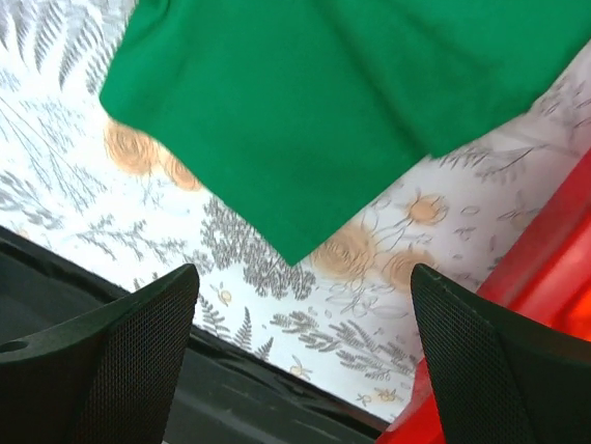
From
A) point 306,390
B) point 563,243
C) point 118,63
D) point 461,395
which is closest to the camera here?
point 461,395

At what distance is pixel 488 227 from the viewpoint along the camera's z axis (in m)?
0.208

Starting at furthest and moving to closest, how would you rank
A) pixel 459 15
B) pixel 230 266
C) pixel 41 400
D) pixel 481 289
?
pixel 230 266 > pixel 481 289 > pixel 459 15 > pixel 41 400

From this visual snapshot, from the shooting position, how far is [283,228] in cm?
24.3

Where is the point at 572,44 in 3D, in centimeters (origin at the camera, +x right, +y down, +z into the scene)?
(11.6, -7.4, 16.5)

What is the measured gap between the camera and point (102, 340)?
0.084 meters

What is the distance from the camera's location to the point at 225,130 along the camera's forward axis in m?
0.231

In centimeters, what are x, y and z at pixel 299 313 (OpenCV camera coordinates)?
(0.3, 6.0, 26.7)

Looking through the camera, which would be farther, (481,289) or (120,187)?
(120,187)

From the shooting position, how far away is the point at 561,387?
0.201 feet

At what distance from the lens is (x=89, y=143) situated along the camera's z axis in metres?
0.267

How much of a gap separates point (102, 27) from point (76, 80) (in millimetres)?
39

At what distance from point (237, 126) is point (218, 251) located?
8.5cm

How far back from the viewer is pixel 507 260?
0.639 feet

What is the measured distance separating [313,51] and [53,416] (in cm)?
18.2

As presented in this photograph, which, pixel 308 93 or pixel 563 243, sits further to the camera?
pixel 308 93

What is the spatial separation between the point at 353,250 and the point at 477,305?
0.451ft

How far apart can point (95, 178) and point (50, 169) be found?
0.038m

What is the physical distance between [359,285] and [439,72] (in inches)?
4.97

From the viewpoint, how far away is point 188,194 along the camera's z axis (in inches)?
10.16

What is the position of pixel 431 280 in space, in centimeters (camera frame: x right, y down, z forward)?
(4.3, 1.8, 12.7)

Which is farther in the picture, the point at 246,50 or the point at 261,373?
the point at 261,373

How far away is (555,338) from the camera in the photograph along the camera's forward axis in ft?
0.262
